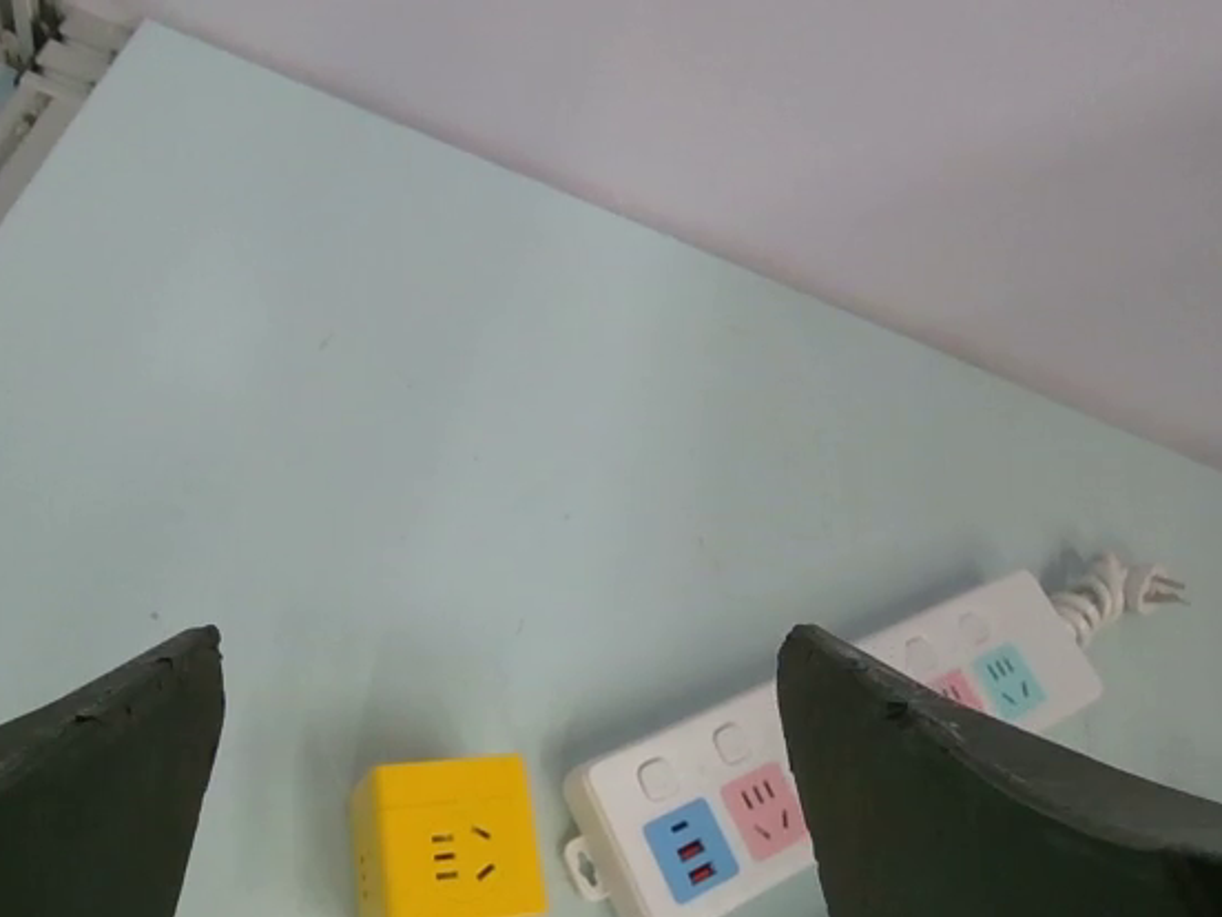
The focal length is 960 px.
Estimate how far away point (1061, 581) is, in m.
0.571
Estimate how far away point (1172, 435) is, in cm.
65.8
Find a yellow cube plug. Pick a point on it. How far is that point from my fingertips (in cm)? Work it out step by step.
Where the fingertips would meet: at (496, 655), depth ≈ 14.9 cm
Yellow cube plug: at (450, 847), depth ≈ 33.6 cm
Ahead = object depth - fingertip depth = 33.6 - 14.9 = 18.7 cm
Right of the fingertips ≈ -1.8 cm
Down from the fingertips ≈ 9.2 cm
Straight-line distance = sqrt(ahead^2 + right^2 + down^2) = sqrt(18.7^2 + (-1.8)^2 + 9.2^2) = 20.9 cm
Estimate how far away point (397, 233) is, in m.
0.529
